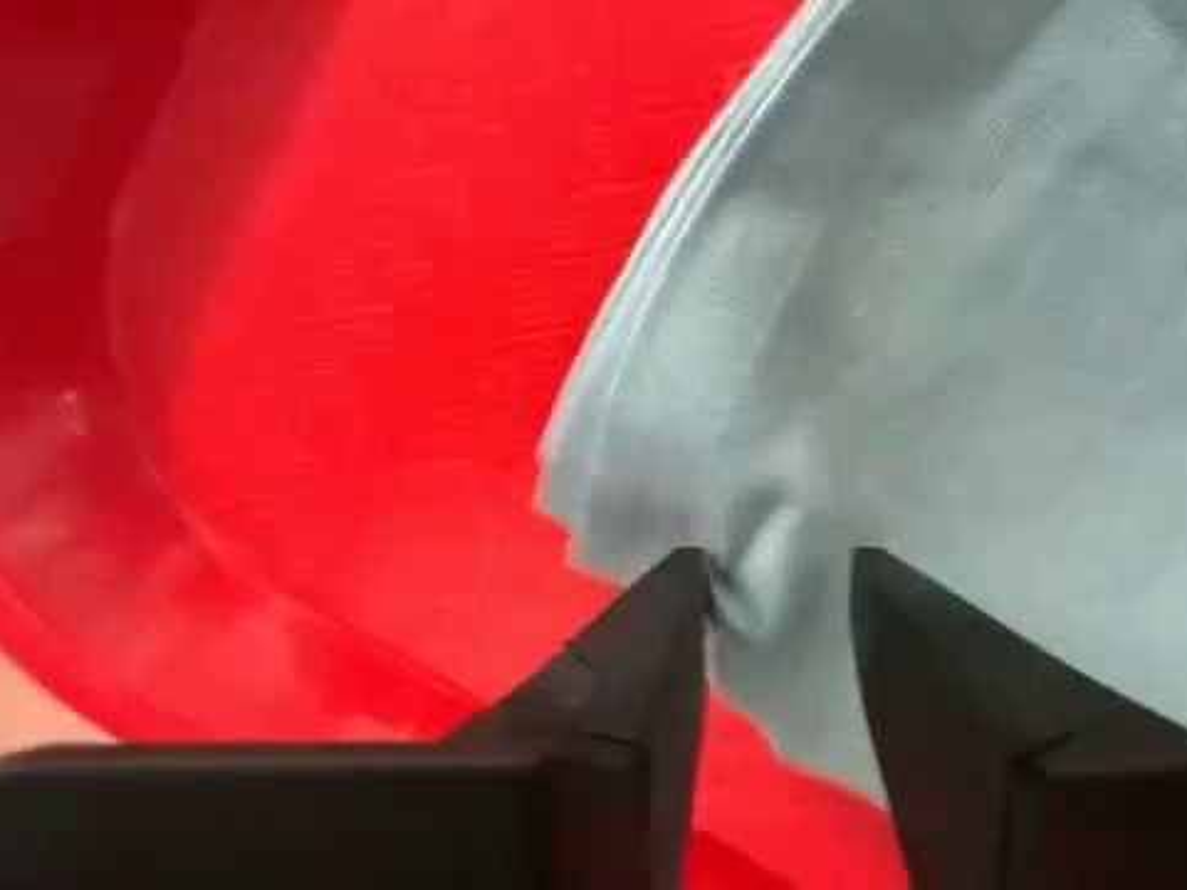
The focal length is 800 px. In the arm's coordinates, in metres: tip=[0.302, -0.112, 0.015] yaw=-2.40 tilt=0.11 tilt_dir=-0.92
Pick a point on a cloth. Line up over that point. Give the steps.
Cloth: at (780, 582)
Where the gripper would land: (786, 576)
Gap right in the picture ≈ -0.001 m
Gap up in the picture ≈ -0.001 m
Picture right, in the arm's axes = (cos(yaw), sin(yaw)) = (cos(-2.40), sin(-2.40)) = (-0.737, -0.675)
Picture up, in the arm's axes = (-sin(yaw), cos(yaw)) = (0.675, -0.737)
Move = gap right · picture right + gap up · picture up = -0.001 · (-0.737, -0.675) + (-0.001) · (0.675, -0.737) = (0.000, 0.001) m
Target = tip + move = (0.302, -0.112) + (0.000, 0.001) = (0.302, -0.111) m
Length of the move = √(0.000² + 0.001²) = 0.001 m
Lined up already (within 0.02 m)? 0.001 < 0.02, so yes
